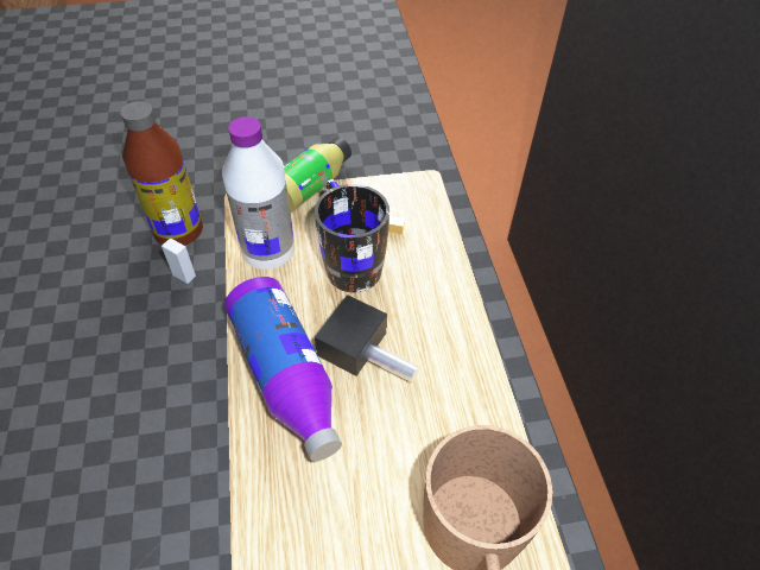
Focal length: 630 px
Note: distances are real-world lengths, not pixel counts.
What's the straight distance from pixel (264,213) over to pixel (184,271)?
11.6 centimetres
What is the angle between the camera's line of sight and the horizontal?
52 deg
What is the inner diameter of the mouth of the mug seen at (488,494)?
8.6 centimetres
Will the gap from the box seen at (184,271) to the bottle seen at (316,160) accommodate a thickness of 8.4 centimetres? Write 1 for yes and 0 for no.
1
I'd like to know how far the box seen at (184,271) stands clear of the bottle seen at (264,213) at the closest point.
5.6 centimetres
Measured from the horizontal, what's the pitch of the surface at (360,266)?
86 deg
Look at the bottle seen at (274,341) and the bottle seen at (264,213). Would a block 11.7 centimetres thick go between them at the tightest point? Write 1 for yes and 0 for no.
0
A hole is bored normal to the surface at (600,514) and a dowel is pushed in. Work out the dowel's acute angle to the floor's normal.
0 deg
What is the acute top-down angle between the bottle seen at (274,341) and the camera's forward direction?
27 deg
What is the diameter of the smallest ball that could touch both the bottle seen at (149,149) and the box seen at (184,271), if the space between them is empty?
3.3 centimetres
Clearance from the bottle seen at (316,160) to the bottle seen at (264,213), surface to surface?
2.4 centimetres
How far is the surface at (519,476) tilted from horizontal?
87 deg
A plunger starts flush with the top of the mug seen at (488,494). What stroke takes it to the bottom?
8.8 centimetres
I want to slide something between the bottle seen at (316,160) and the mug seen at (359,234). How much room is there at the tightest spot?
4.0 centimetres
